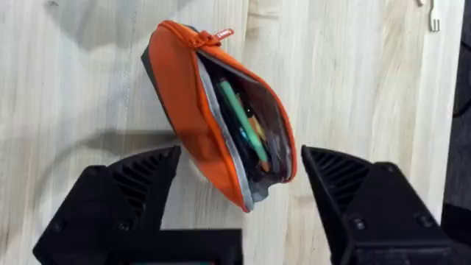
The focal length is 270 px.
Judging from the image, the orange bag is about 22.5 centimeters long.
In this image, the depth of the orange bag is roughly 25.8 centimeters.
